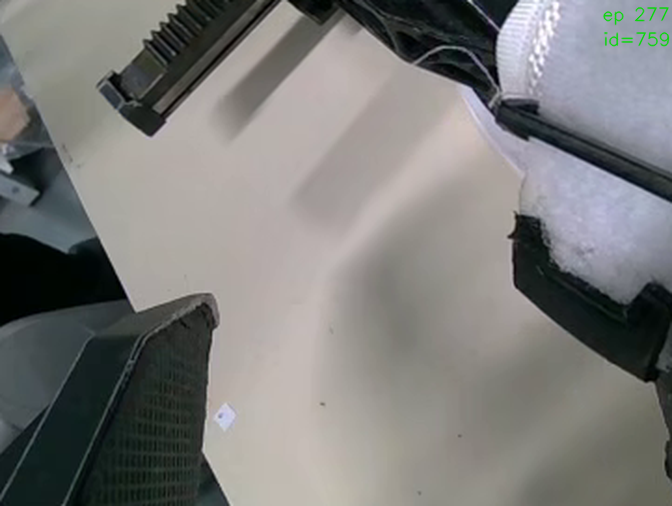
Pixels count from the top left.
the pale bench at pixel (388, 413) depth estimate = 141 mm.
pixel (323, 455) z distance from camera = 145 mm.
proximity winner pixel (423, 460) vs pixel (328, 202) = Pixel (423, 460).
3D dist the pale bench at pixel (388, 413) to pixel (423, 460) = 12 mm.
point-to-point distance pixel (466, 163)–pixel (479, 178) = 5 mm.
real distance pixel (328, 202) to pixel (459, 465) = 67 mm.
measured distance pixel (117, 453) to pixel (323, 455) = 80 mm.
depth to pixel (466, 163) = 152 mm.
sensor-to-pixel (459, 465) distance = 129 mm.
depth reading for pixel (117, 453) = 69 mm.
